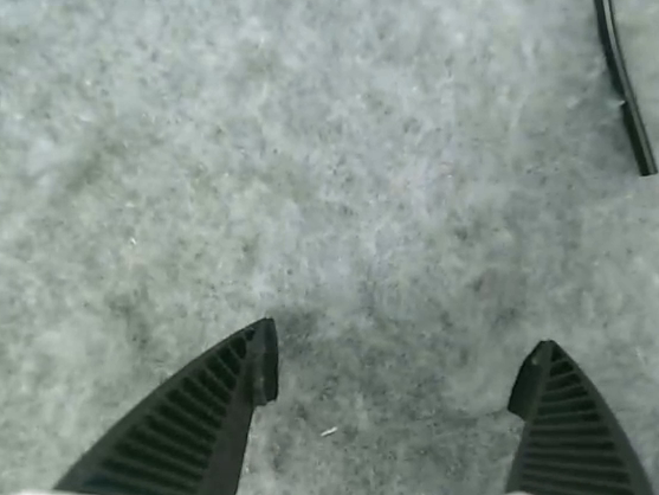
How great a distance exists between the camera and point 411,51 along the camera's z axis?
12.7 cm

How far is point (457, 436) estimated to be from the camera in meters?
0.135

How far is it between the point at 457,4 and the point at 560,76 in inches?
1.22

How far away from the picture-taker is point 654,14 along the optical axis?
13.4 cm

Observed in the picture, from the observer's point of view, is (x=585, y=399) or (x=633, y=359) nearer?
(x=585, y=399)

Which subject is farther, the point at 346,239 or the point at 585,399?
the point at 346,239

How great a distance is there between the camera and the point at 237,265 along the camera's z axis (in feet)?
0.410

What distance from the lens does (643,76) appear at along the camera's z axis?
135 mm

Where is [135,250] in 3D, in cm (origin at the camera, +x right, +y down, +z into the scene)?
(-4.4, 0.1, 12.2)

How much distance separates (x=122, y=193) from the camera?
0.396ft

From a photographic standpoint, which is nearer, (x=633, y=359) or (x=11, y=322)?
(x=11, y=322)

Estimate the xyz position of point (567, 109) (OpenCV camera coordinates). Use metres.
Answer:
(0.059, -0.034, 0.133)

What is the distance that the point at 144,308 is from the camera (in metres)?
0.123

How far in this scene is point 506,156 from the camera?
0.132 metres

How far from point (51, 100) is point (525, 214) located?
114 millimetres

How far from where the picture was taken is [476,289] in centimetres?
13.3

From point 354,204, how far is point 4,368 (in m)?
0.088

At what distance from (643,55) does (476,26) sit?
4.4cm

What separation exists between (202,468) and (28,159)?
0.259 feet

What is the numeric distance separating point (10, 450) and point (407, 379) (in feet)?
0.308

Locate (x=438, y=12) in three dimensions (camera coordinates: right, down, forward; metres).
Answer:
(0.026, -0.055, 0.127)
